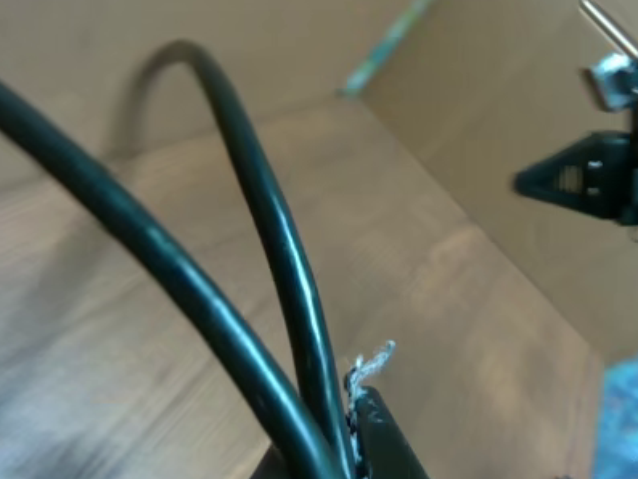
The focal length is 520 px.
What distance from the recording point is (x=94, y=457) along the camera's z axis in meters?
0.463

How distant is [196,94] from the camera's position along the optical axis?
692 mm

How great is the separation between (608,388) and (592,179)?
0.892 metres

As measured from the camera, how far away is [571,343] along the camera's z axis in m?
1.047

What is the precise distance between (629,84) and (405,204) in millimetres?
627

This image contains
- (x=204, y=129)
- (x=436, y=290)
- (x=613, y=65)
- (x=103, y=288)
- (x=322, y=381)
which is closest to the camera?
(x=322, y=381)

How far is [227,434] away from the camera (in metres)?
0.538

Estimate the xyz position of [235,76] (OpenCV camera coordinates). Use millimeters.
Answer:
(-116, -228, 732)

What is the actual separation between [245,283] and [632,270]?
2.548 ft

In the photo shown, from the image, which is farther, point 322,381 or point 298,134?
point 298,134

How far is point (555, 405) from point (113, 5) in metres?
0.878

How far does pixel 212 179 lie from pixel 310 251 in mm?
175

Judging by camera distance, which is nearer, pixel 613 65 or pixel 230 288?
pixel 613 65

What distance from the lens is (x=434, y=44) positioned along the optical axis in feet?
3.416

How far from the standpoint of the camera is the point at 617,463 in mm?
1156

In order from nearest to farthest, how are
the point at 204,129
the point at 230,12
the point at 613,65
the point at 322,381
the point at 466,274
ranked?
the point at 322,381 < the point at 613,65 < the point at 230,12 < the point at 204,129 < the point at 466,274

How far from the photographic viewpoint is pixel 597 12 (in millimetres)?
881

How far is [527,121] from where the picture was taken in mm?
999

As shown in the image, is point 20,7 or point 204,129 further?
point 204,129

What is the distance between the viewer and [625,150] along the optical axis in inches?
15.50

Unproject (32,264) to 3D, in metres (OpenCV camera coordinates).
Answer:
(-0.284, 0.024, 0.535)

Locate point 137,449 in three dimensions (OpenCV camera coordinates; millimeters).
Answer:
(-163, 189, 484)

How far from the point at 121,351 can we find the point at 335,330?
280 mm
